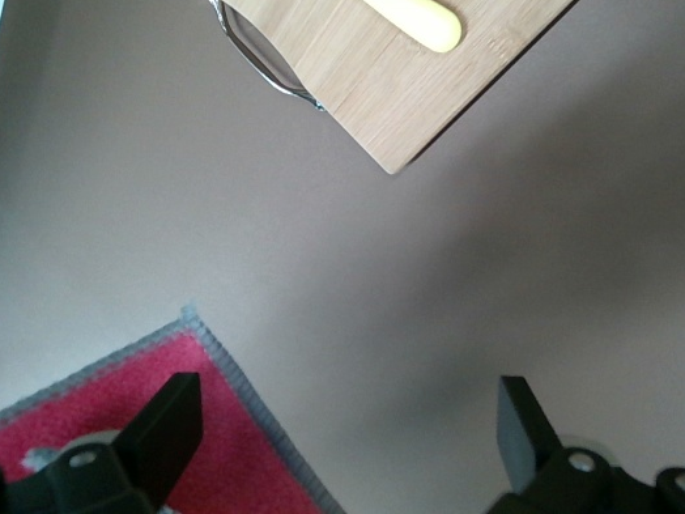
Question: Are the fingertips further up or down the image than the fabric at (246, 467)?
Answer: Up

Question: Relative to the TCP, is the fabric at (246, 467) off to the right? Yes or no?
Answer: No

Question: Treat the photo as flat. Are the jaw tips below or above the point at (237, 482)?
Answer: Above

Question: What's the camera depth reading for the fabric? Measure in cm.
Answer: 15

